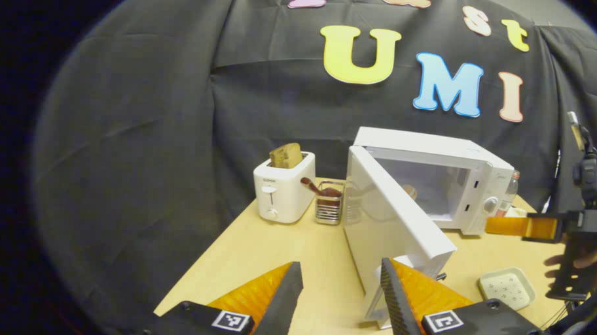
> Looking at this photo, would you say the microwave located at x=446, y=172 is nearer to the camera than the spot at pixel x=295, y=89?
Yes.
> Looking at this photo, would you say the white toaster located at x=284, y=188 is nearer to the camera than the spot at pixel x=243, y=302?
No.
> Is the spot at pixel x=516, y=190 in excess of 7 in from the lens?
Yes.
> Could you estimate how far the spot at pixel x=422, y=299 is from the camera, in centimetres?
Maybe 7.1 cm.
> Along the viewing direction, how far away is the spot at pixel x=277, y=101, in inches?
Roughly 34.8 in.
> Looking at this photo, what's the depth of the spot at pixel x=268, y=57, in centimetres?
The depth is 80.1 cm.
